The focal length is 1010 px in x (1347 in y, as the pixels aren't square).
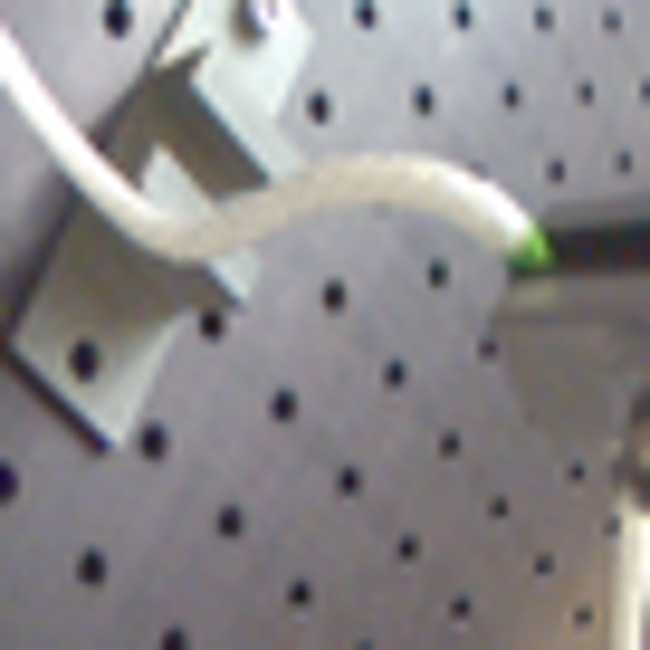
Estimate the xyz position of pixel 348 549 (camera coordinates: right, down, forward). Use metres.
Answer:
(0.006, 0.042, 0.247)

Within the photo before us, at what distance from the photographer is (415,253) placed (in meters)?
0.26

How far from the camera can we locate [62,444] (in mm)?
202

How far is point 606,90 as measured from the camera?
0.31 metres

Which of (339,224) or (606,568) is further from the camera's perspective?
(606,568)

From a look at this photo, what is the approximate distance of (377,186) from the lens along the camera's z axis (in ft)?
0.48

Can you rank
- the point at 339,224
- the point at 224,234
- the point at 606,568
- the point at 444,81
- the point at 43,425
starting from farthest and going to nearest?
the point at 606,568, the point at 444,81, the point at 339,224, the point at 43,425, the point at 224,234

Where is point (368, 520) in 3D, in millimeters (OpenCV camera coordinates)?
(11, 37, 251)

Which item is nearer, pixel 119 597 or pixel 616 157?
pixel 119 597

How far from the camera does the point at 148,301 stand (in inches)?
8.19

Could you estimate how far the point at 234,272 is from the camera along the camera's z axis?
0.19 metres

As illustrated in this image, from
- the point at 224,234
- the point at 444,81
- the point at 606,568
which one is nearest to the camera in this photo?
the point at 224,234

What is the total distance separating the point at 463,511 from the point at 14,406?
12.8 cm

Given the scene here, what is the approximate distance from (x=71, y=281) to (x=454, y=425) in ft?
0.37

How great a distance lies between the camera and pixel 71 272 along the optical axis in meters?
0.20

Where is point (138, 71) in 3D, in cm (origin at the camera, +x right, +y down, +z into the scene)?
(-4.0, -4.1, 21.1)

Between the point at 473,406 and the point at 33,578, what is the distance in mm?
127

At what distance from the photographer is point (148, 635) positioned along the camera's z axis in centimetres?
21.4

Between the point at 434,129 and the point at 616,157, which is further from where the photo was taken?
the point at 616,157

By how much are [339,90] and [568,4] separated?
0.10 m

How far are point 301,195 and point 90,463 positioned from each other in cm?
7.6

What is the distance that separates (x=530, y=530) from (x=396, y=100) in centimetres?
10.3

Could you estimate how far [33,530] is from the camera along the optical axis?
0.20m
